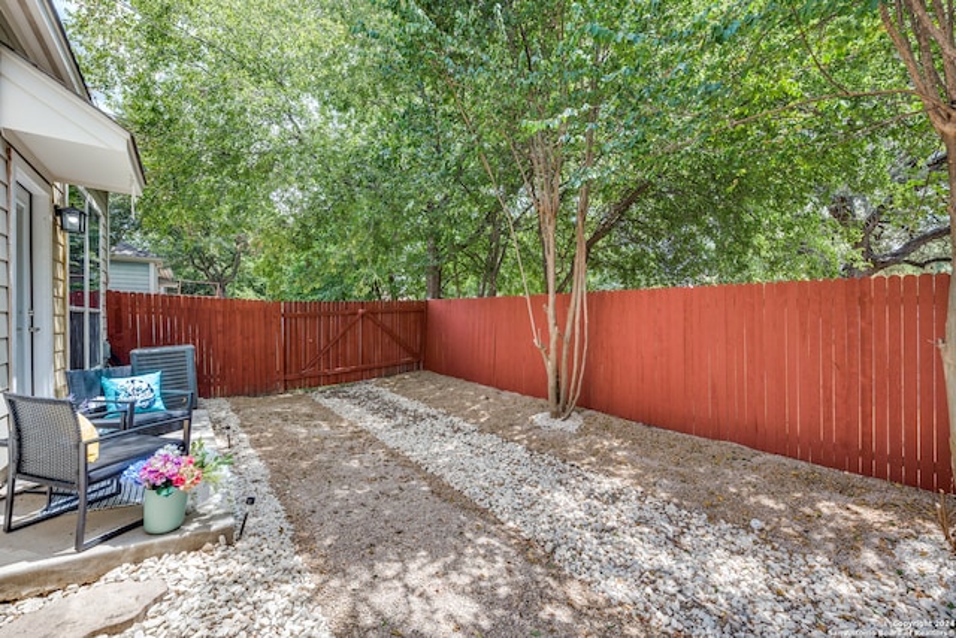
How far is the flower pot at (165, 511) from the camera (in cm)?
236.9
